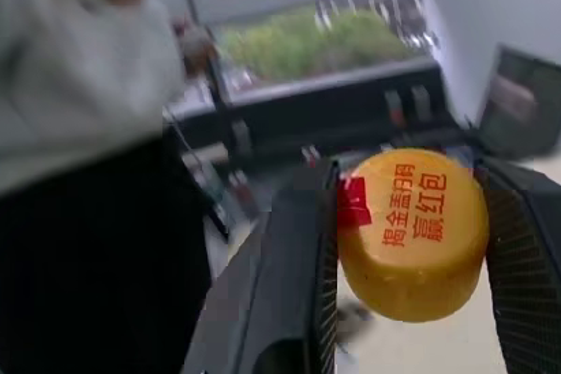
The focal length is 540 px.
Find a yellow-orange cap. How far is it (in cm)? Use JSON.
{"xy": [412, 231], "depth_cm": 8.9}
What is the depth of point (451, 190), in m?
0.095
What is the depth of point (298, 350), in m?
0.060
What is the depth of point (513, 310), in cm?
8.0
